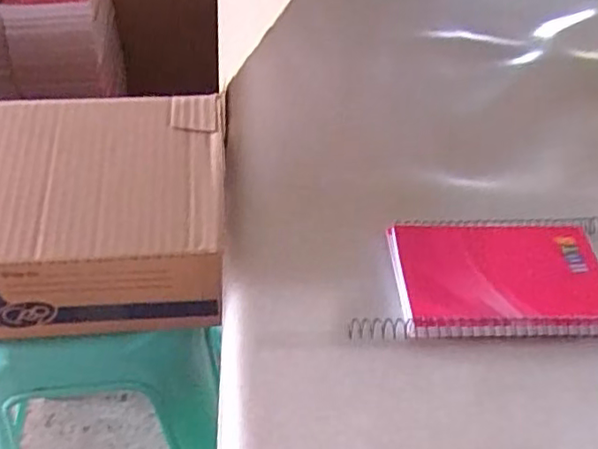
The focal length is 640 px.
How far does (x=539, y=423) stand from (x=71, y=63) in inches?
19.05

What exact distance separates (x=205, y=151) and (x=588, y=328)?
0.875 feet

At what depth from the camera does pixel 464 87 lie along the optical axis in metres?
0.56

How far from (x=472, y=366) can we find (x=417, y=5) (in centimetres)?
37.6

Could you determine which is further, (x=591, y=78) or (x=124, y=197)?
(x=591, y=78)

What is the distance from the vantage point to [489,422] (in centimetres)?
34.0

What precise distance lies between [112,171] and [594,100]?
1.271 ft

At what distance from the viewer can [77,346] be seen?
65.7 cm

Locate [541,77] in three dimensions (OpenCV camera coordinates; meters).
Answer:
(0.208, -0.126, 0.554)

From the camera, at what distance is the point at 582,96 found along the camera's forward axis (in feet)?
1.76

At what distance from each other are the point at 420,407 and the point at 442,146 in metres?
0.23

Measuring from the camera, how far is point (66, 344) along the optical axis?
25.68 inches

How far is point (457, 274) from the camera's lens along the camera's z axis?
0.40 meters

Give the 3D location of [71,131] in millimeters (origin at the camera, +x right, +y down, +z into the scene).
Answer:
(-157, -64, 442)

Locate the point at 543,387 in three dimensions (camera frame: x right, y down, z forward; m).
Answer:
(0.136, 0.091, 0.357)

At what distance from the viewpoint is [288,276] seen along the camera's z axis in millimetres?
403

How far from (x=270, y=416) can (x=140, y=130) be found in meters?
0.22

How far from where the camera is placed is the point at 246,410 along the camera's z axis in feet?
1.11

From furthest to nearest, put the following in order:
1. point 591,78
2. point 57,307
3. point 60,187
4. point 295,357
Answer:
point 57,307 > point 591,78 > point 60,187 > point 295,357

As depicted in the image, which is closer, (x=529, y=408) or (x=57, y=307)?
(x=529, y=408)

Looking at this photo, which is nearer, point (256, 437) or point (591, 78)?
point (256, 437)

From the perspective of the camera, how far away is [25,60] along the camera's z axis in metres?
0.59

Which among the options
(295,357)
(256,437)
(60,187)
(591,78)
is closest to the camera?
(256,437)
